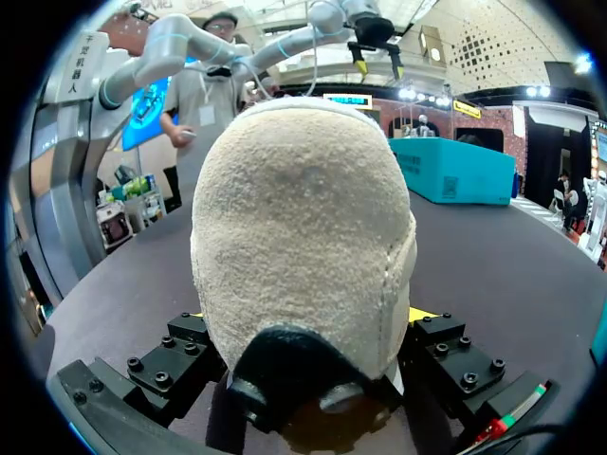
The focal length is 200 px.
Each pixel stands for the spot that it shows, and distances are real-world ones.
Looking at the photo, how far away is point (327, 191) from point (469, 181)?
46.0 centimetres

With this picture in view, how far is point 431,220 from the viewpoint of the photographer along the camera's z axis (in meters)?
0.291

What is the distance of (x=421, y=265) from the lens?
182 millimetres

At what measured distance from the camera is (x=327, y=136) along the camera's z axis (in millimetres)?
50

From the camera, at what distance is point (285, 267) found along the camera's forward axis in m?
0.049

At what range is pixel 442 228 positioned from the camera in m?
0.257

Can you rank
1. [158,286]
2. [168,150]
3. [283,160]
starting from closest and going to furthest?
[283,160] → [158,286] → [168,150]

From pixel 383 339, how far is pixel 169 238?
0.354m

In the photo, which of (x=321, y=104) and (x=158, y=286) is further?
(x=158, y=286)

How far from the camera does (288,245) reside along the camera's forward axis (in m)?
0.050

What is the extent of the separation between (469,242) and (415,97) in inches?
230.50

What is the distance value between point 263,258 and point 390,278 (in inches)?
1.38

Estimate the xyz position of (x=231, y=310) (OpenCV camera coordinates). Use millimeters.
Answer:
(-24, 22, 51)

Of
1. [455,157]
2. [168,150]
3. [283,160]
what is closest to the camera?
[283,160]

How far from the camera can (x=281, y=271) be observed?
1.94 inches

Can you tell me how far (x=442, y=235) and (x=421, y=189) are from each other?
226 millimetres

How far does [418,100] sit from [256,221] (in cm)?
604.9

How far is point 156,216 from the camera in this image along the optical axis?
1.910m

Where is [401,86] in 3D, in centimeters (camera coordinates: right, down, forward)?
(230.7, -399.0, 399.3)

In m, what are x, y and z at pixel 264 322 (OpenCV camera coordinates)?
(-0.014, 0.024, 0.049)

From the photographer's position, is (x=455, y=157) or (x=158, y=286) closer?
(x=158, y=286)

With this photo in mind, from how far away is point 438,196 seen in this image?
1.185 feet
